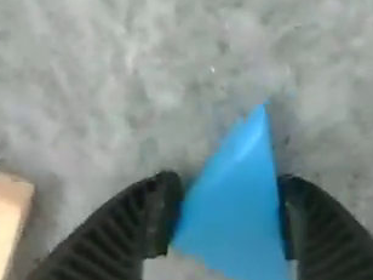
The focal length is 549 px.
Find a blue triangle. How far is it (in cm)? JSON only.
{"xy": [234, 215], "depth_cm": 12.0}
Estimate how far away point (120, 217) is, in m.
0.109
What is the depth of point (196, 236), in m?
0.121
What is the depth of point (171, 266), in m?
0.138
